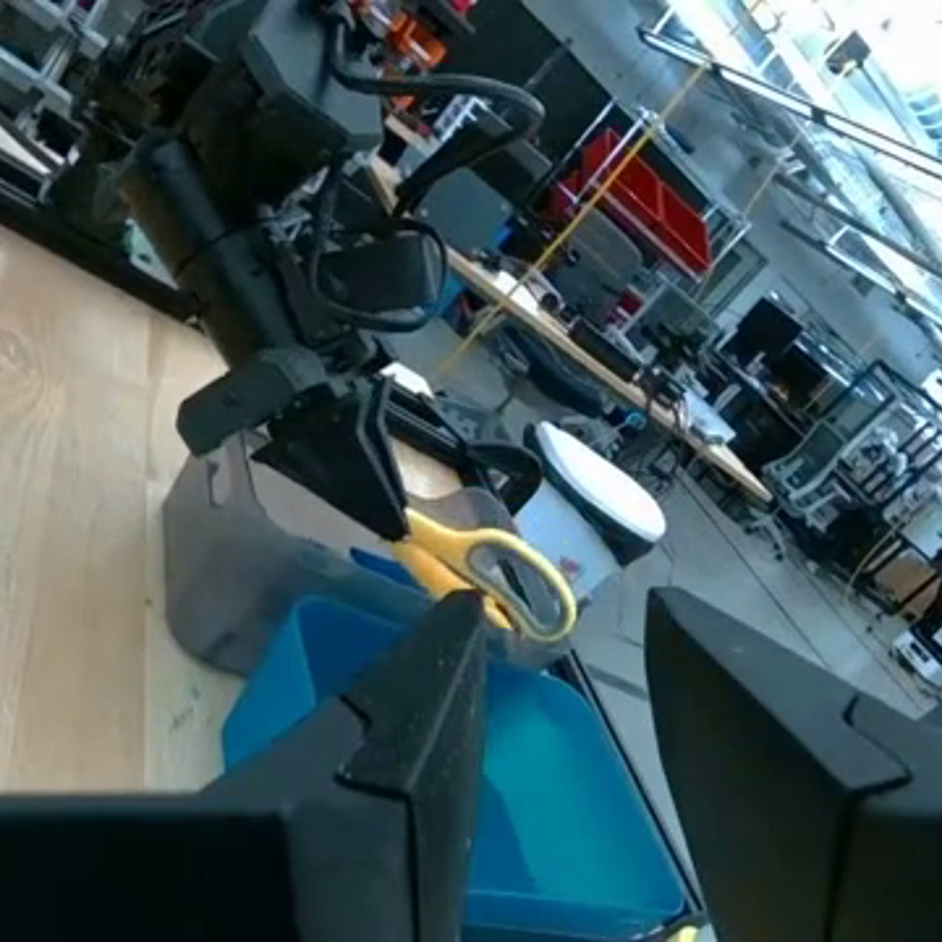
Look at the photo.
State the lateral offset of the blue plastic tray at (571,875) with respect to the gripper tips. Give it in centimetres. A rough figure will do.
right 3 centimetres

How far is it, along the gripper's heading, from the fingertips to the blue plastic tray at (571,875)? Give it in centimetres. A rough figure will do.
approx. 21 centimetres

